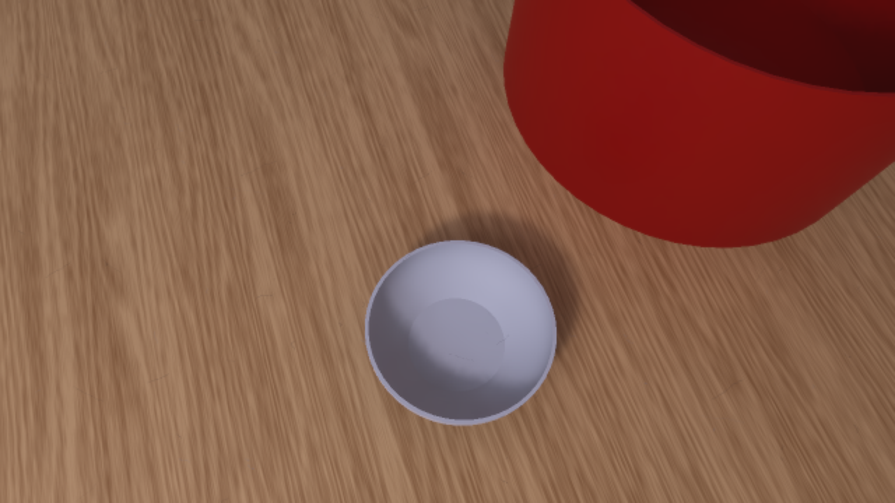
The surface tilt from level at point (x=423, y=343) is 0°.
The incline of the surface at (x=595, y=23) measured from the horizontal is 90°.
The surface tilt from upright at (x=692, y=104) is 0°.
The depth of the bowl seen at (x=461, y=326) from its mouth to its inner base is 0.9 inches.
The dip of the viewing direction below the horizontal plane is 64°.
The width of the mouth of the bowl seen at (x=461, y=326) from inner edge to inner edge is 3.1 inches.
